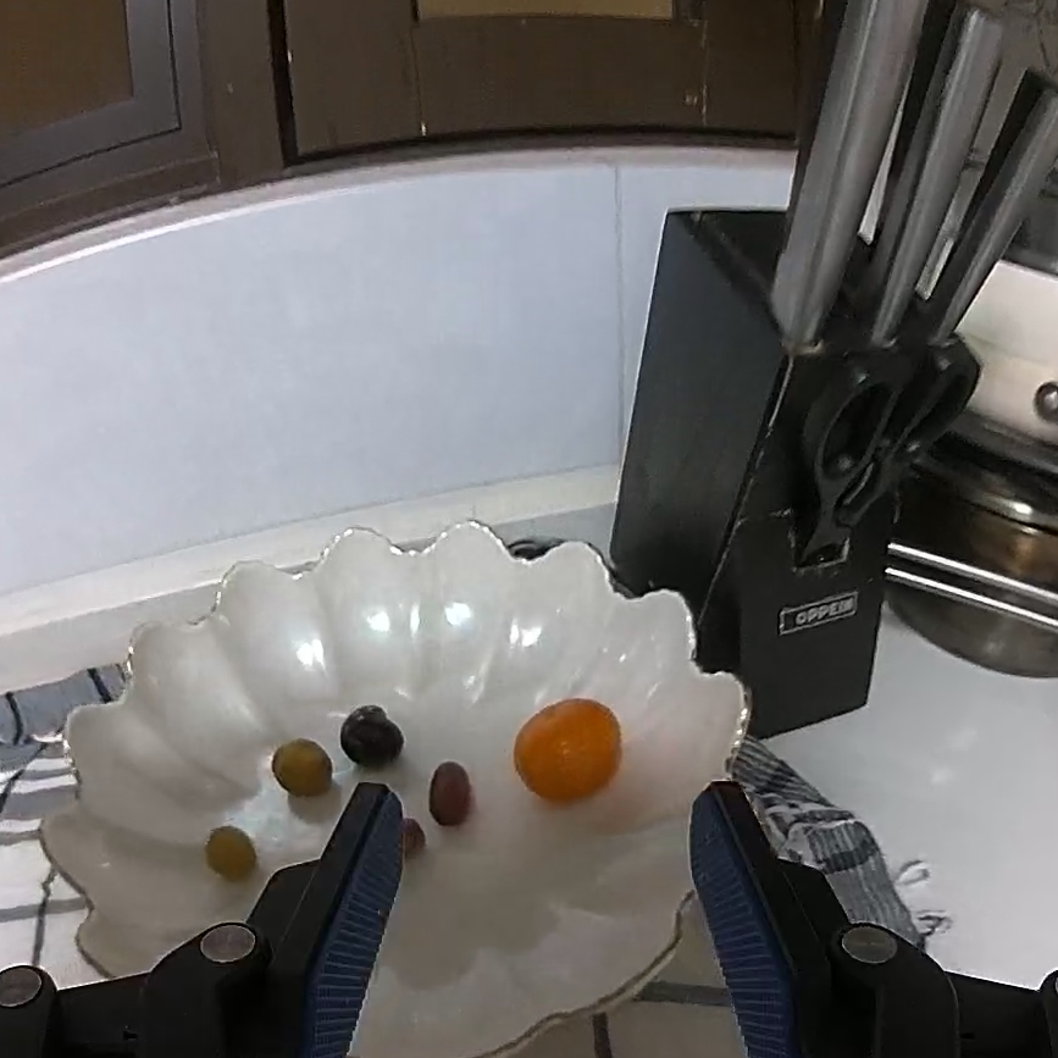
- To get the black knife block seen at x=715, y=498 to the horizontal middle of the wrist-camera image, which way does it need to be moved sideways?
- left
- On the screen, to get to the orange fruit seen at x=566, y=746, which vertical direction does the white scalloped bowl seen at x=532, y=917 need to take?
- up
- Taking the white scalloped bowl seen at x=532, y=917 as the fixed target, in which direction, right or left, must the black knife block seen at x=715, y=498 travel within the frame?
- left
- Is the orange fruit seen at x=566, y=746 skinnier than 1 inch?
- no
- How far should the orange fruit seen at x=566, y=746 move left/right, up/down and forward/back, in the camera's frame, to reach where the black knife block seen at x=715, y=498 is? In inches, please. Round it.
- right by 2 inches, up by 4 inches, back by 0 inches
